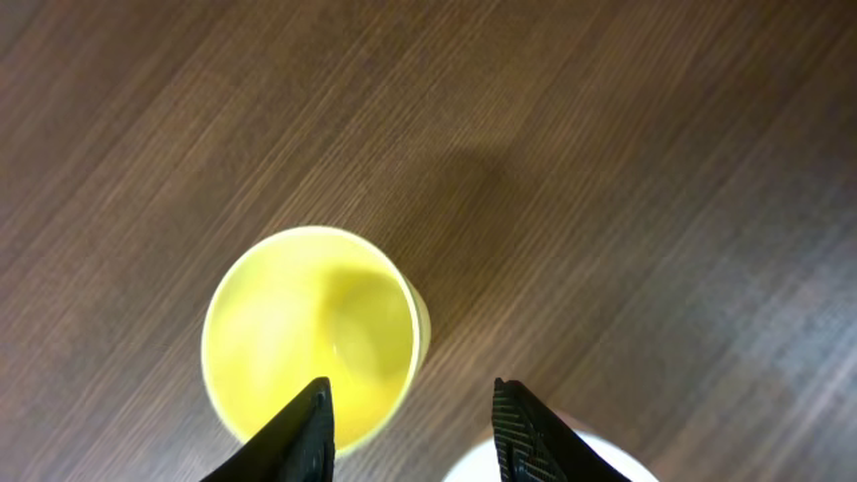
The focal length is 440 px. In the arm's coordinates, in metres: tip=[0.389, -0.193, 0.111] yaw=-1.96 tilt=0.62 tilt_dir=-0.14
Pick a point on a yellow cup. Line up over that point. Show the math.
Yellow cup: at (316, 313)
Going straight down, the gripper lands at: (468, 352)
Offset right in the picture ≈ -0.072 m
Offset up in the picture ≈ 0.018 m
Picture right, in the arm's axes = (cos(yaw), sin(yaw)) = (cos(-1.96), sin(-1.96)) = (-0.379, -0.925)
Picture up, in the arm's axes = (-sin(yaw), cos(yaw)) = (0.925, -0.379)
Move = offset right · picture right + offset up · picture up = -0.072 · (-0.379, -0.925) + 0.018 · (0.925, -0.379) = (0.044, 0.060) m
Target = tip + move = (0.389, -0.193) + (0.044, 0.060) = (0.433, -0.133) m
Length of the move = √(0.044² + 0.060²) = 0.074 m
Already lined up (within 0.02 m)? 0.074 ≥ 0.02, so no
